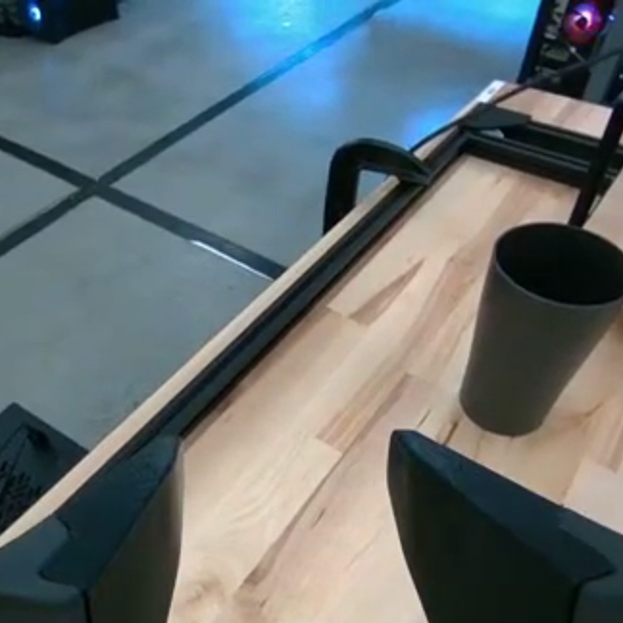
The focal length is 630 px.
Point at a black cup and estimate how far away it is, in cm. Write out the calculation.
Pixel: (558, 281)
Endpoints: (483, 427), (582, 230)
Size in pixels = √((582 − 483)² + (427 − 230)²) = 220 px
Real size ≈ 14.3 cm
Distance from the camera = focal length × real size ÷ size in pixels = 630 × 14.3 ÷ 220 = 41.0 cm
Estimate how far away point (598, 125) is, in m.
0.714
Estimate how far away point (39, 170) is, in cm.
234.1
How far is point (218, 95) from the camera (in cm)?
268.5
